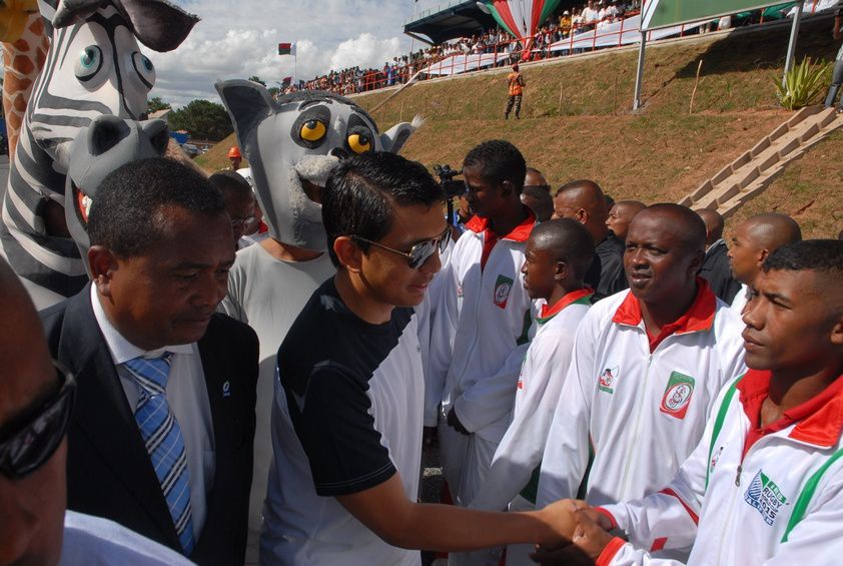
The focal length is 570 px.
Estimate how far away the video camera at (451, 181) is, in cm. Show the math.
Edges: (445, 164), (459, 197)
Actual size ≈ 16.7 cm
Size in the image = √((459 − 445)² + (197 − 164)²) = 36 px
Distance = focal length × actual size ÷ size in the image = 570 × 16.7 ÷ 36 = 264.4 cm
